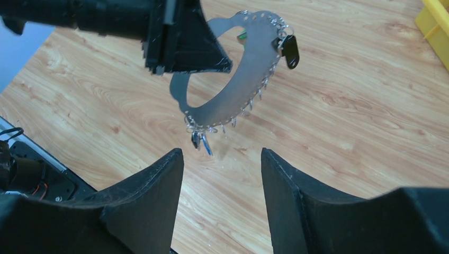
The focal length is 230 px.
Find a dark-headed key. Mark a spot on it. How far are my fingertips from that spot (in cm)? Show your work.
Where the fingertips would meet: pixel (213, 153), depth ≈ 14.9 cm
Dark-headed key: pixel (290, 50), depth ≈ 27.1 cm
Forward = object depth - fingertip depth = 27.1 - 14.9 = 12.2 cm
Right of the fingertips ≈ 8.7 cm
Down from the fingertips ≈ -10.8 cm
Straight-line distance = sqrt(forward^2 + right^2 + down^2) = sqrt(12.2^2 + 8.7^2 + (-10.8)^2) = 18.5 cm
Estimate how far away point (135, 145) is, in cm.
45.0
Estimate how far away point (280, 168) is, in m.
0.103
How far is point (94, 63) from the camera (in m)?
0.535
